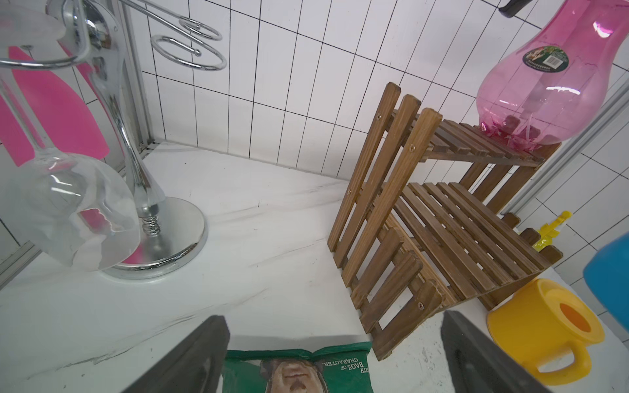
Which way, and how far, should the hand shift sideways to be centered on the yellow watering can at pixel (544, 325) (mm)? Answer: About 324 millimetres right.
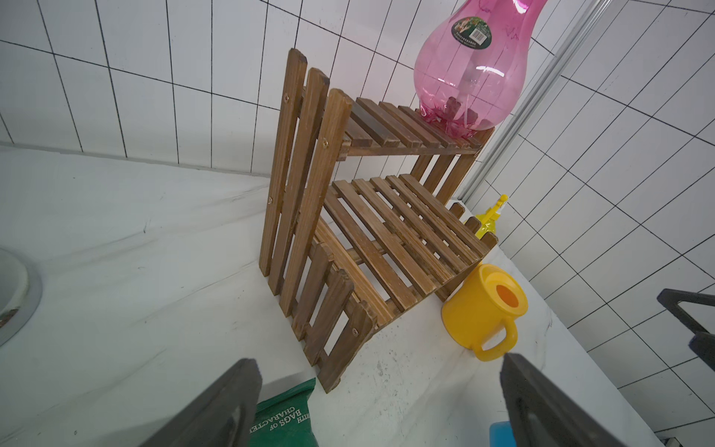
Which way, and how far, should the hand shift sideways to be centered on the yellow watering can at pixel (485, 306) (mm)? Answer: About 178 millimetres right.
